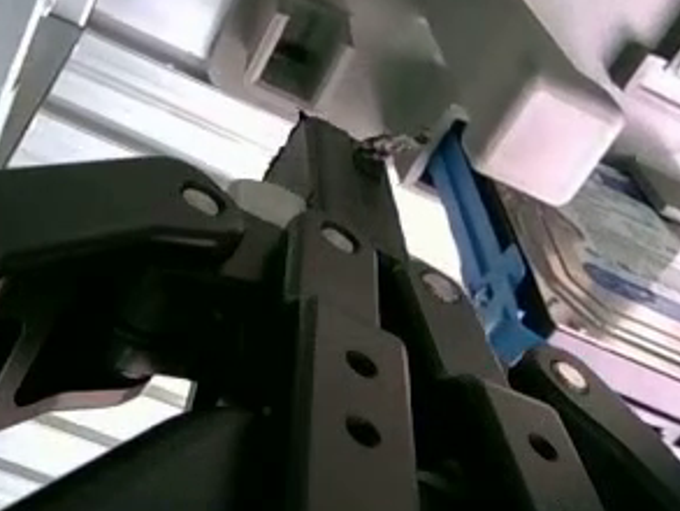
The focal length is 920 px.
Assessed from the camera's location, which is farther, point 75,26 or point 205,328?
point 75,26

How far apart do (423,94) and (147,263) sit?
263mm

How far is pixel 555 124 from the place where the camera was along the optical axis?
219 mm

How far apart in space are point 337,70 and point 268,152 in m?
0.07

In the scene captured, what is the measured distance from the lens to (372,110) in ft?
1.20

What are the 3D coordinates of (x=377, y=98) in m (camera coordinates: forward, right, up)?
(0.363, 0.014, 0.062)

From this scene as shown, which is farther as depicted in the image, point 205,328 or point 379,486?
point 205,328

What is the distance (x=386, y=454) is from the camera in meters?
0.08

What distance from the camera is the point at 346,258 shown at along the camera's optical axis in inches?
4.64

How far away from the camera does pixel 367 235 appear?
0.13 meters

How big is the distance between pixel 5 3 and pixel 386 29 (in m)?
0.20

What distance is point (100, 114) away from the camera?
364 mm

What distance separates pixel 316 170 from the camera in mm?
144

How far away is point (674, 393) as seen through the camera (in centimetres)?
25.2

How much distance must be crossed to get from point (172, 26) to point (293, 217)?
23.8cm

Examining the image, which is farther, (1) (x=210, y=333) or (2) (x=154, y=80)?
(2) (x=154, y=80)

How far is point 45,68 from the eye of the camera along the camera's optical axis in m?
0.29

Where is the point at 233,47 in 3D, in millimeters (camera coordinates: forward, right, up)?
(348, -41, 80)

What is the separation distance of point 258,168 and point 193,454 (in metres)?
0.30

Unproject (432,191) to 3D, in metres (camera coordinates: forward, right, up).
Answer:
(0.360, 0.035, 0.025)

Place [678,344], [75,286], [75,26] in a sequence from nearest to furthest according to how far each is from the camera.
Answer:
[75,286]
[678,344]
[75,26]

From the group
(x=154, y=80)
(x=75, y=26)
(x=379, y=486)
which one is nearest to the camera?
(x=379, y=486)

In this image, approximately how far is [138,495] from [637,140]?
337 millimetres
